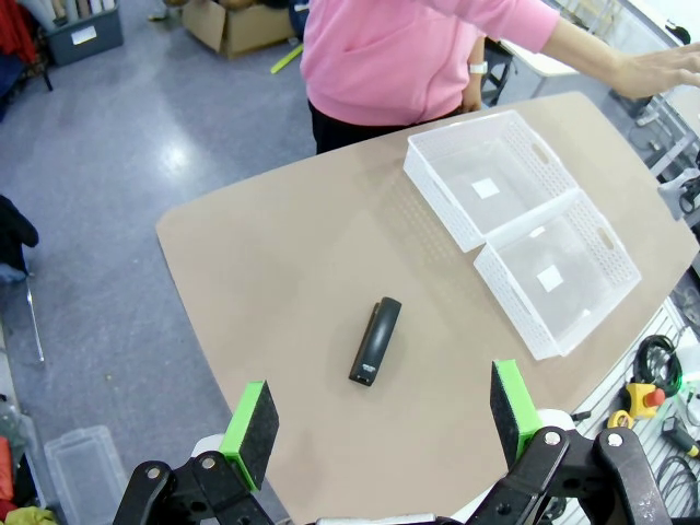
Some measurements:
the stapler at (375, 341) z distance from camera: 51.0 cm
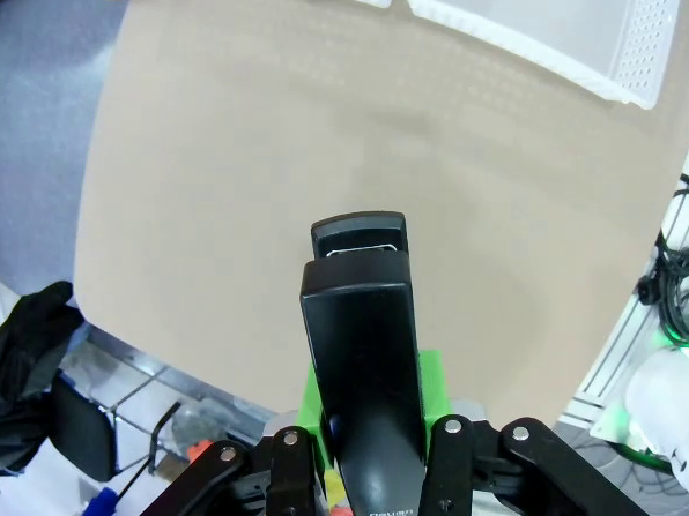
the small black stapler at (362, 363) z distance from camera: 10.7 cm
